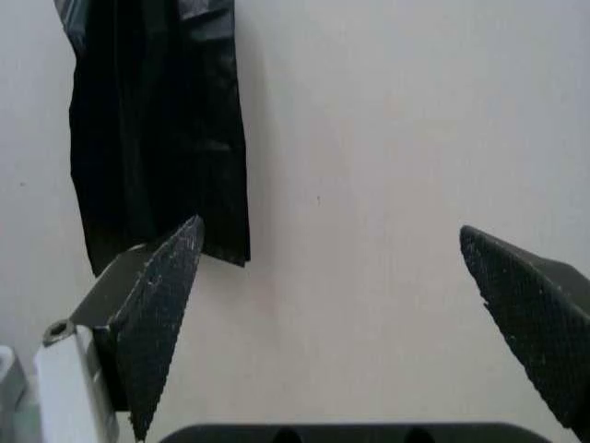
Taking depth into account, the spot at <535, 305> and the spot at <568, 305> are 1.0 cm apart.
The spot at <96, 317> and the spot at <76, 297> are 58.4 cm apart.
The photo places the spot at <535, 305> at a depth of 8.7 cm.
Judging by eye, the spot at <76, 297> is 53.7 cm from the camera.
